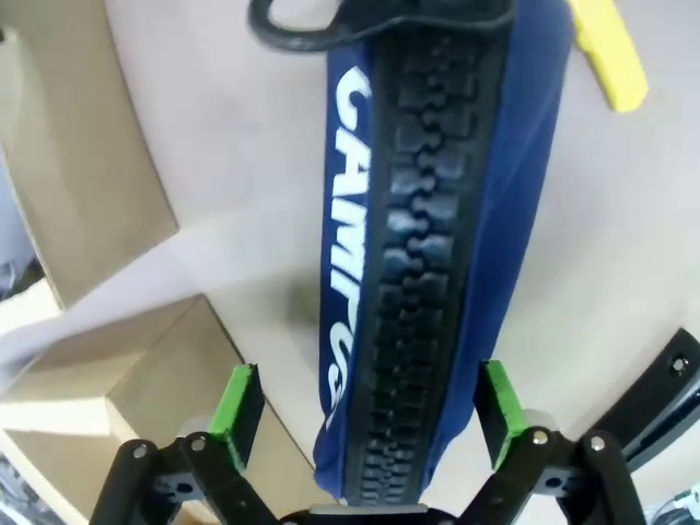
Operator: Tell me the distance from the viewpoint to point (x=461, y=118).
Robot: 2.7 inches
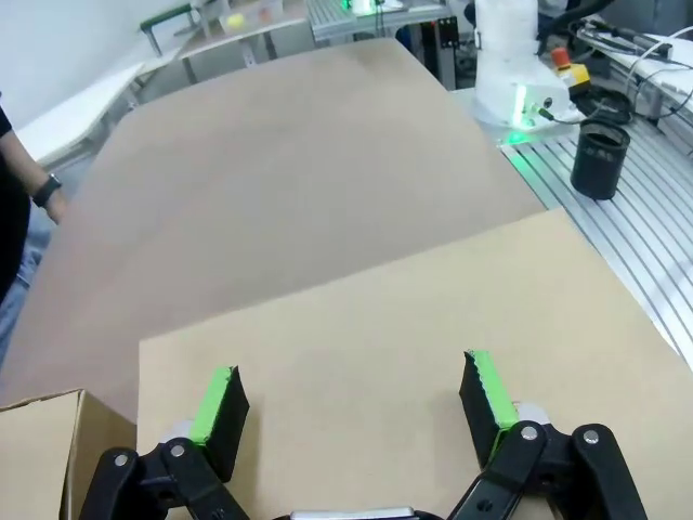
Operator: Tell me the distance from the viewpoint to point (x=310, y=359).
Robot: 6.6 inches
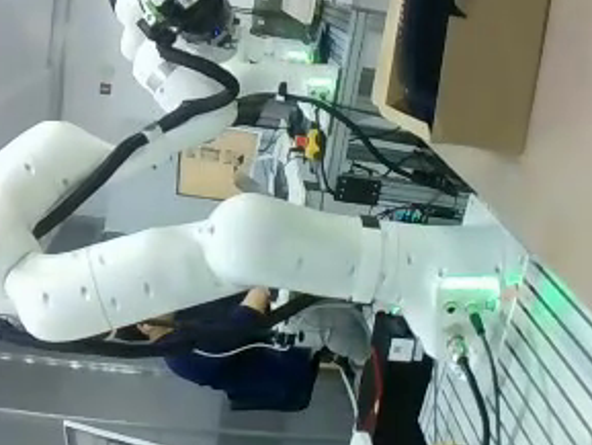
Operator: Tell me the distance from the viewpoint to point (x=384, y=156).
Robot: 105.6 inches
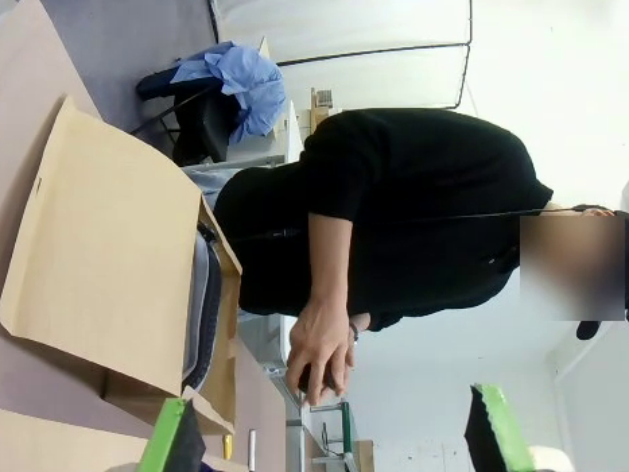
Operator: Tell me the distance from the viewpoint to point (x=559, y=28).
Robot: 97.5 inches
